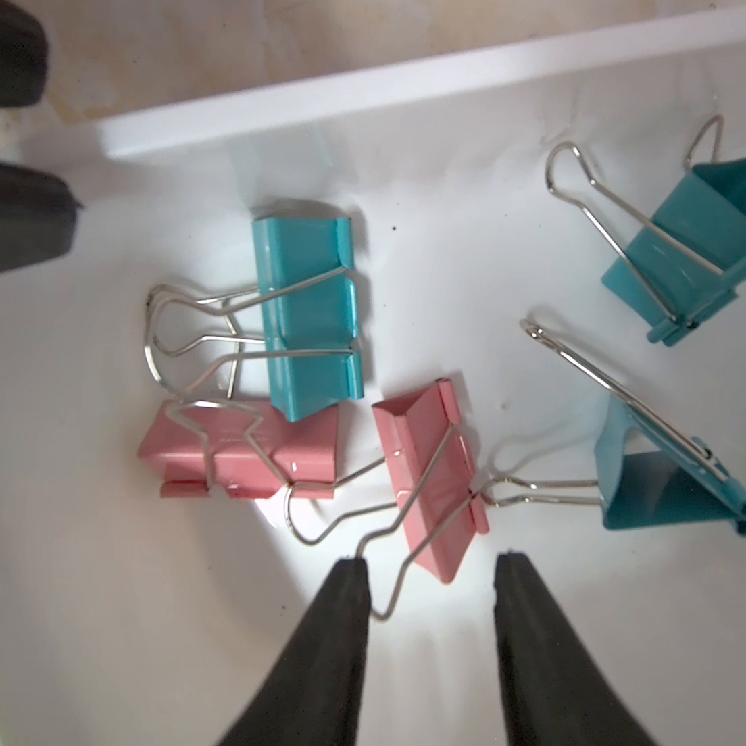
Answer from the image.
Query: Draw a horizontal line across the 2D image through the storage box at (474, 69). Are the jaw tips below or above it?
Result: In the 2D image, the jaw tips are below the storage box at (474, 69).
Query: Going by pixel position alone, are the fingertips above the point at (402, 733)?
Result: Yes.
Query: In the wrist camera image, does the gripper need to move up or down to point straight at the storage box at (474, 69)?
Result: Move the hand up.
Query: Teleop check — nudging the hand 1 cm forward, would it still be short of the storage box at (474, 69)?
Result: yes
